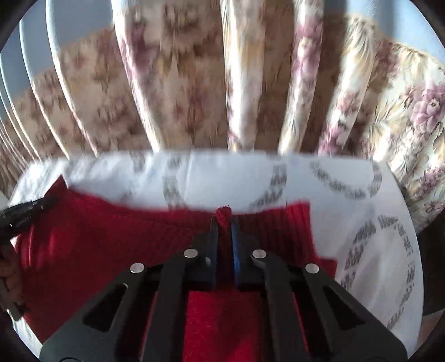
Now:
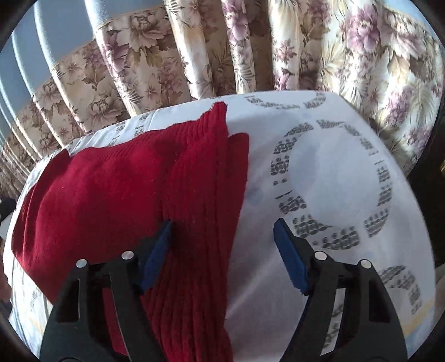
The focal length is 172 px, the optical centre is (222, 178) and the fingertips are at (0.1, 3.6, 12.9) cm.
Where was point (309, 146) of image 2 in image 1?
[372, 256]
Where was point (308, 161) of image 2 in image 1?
[370, 275]
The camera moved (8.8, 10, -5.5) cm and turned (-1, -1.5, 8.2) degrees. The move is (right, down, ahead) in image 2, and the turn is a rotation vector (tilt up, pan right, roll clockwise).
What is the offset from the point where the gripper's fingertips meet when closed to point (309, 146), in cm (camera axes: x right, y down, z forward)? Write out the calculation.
Match in image 1: (372, 256)
Lens distortion: too large to triangulate
Depth ≈ 17.9 cm
Right of the camera ≈ 10.1 cm
Down from the camera ≈ -3.7 cm
From the fingertips = (right, down, depth) - fingertips = (10.1, -3.7, 17.9) - (0.1, 3.6, 12.9) = (10.0, -7.3, 5.0) cm
Would closing now pinch that exact spot? no
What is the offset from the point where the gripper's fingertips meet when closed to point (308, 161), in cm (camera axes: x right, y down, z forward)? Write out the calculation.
Match in image 1: (370, 275)
Lens distortion: too large to triangulate
Depth ≈ 16.7 cm
Right of the camera ≈ 9.2 cm
Down from the camera ≈ -1.8 cm
From the fingertips = (right, down, depth) - fingertips = (9.2, -1.8, 16.7) - (0.1, 3.6, 12.9) = (9.1, -5.4, 3.8) cm
Would closing now pinch that exact spot? no
